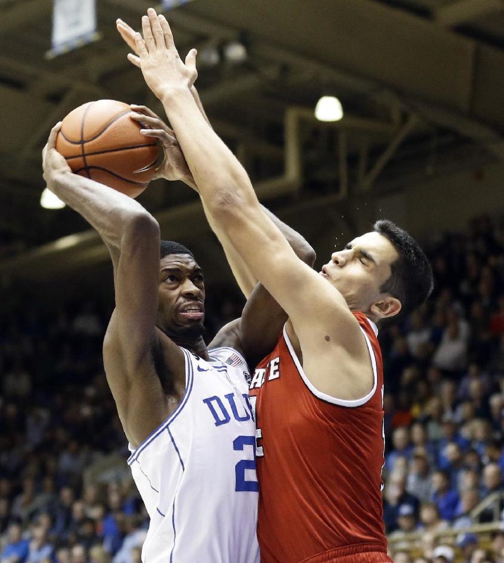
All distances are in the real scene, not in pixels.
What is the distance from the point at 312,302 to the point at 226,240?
901mm

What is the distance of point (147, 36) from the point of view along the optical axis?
3.58 meters

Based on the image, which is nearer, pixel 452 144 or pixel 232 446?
pixel 232 446

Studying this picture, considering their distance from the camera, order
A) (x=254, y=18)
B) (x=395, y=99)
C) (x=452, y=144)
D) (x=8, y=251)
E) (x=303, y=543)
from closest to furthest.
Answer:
(x=303, y=543) → (x=254, y=18) → (x=395, y=99) → (x=452, y=144) → (x=8, y=251)

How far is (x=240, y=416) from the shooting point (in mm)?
3426

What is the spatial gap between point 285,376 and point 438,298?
35.7ft

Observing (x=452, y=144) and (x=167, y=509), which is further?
(x=452, y=144)

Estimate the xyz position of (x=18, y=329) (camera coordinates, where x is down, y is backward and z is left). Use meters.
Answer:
(1.00, -20.94, 4.90)

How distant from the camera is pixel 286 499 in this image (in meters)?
3.27

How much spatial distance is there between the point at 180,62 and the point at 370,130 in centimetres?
1189

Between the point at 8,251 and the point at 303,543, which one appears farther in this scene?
the point at 8,251

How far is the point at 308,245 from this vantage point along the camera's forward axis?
3.86 metres

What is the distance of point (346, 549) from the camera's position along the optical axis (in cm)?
320

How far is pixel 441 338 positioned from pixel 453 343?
0.39 meters

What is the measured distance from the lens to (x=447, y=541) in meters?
9.62

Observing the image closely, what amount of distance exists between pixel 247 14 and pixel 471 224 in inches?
236

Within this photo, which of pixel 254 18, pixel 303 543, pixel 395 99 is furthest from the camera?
pixel 395 99

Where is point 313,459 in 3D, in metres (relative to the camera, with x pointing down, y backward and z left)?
(0.58, -3.25, -0.20)

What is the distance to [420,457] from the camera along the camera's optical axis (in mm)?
10766

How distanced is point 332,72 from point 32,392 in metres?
10.1

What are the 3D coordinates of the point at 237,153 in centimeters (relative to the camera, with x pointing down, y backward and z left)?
(-204, -1588, 23)

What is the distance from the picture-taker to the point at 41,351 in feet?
66.4

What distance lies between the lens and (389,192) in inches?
679
